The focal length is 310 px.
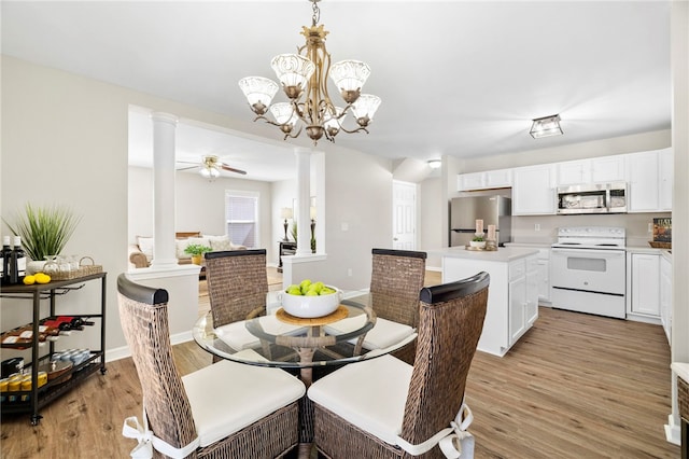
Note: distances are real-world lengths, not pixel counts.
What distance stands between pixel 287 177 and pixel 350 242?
12.8 feet

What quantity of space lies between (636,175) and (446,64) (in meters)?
3.44

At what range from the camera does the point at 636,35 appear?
79.4 inches

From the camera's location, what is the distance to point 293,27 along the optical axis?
196 cm

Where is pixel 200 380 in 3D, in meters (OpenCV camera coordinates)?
(-0.64, 0.67, 1.40)

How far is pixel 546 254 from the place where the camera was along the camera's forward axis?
4434mm

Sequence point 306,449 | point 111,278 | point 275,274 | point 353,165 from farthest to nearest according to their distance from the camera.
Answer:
1. point 275,274
2. point 353,165
3. point 111,278
4. point 306,449

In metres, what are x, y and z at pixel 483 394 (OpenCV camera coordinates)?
(0.98, 1.16, 2.20)

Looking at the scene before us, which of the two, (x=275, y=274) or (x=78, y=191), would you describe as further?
(x=275, y=274)

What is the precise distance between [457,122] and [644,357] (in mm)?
2924

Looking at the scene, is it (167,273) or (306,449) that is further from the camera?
(167,273)

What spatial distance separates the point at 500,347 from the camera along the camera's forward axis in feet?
9.32

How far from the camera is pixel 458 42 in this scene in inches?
82.9

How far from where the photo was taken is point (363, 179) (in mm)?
5195

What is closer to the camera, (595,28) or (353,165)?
(595,28)

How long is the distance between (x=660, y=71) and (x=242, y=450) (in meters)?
3.79

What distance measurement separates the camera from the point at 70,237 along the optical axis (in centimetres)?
253

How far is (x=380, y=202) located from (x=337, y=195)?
1.08m

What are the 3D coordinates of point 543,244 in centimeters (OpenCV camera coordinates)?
(313, 23, 495)

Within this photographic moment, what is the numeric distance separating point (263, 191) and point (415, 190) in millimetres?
4167

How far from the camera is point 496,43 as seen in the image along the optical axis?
6.97 ft

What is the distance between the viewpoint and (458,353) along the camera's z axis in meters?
1.04

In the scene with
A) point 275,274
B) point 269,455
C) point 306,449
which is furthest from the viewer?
point 275,274
